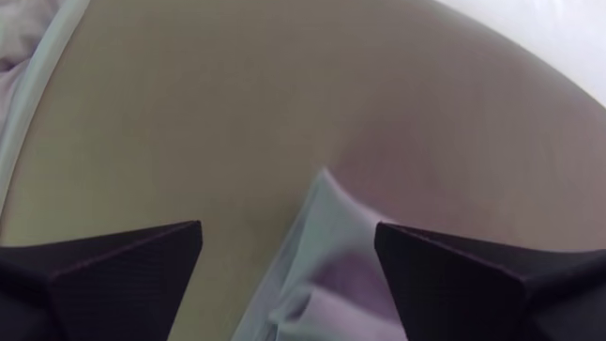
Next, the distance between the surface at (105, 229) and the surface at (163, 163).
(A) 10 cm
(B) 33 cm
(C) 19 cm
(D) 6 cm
D
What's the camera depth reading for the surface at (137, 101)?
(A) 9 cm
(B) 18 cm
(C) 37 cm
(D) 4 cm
B
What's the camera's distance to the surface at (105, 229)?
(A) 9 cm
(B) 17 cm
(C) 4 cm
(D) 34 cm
B
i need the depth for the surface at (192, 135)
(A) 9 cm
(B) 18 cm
B
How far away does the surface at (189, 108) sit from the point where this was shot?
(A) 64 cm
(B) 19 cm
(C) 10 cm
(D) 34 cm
B
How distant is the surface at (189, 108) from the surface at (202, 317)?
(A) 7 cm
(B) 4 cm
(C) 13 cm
C
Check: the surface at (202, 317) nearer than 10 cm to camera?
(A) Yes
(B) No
B
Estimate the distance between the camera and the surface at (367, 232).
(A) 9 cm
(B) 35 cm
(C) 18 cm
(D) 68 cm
C
